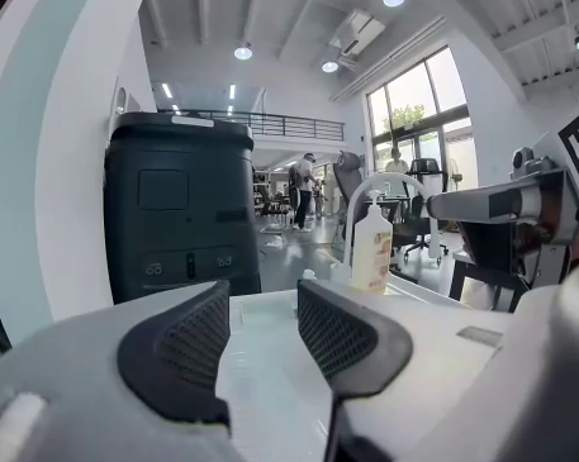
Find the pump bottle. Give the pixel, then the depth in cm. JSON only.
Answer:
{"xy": [371, 243], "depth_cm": 50.9}

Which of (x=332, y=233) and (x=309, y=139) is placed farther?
(x=309, y=139)

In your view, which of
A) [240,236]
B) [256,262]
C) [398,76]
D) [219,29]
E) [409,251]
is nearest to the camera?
[240,236]

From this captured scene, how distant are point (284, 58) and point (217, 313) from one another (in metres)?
7.099

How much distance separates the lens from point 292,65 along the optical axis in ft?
15.607

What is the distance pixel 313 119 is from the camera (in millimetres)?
5744

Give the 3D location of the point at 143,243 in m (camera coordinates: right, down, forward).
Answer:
(-0.433, 0.058, 0.485)

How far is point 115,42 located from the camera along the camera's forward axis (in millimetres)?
220

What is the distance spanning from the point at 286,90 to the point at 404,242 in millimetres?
5990

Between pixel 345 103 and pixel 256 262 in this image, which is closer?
pixel 256 262

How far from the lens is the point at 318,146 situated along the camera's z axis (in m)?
6.149

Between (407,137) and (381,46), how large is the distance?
8.509 feet

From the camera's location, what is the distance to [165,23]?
243.3cm

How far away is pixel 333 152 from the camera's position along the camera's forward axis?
250.26 inches

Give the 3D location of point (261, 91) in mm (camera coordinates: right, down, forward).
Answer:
(-793, -4441, 5022)

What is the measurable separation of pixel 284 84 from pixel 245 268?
643.8 cm

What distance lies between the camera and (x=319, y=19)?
9.926ft

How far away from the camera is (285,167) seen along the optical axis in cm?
640.7
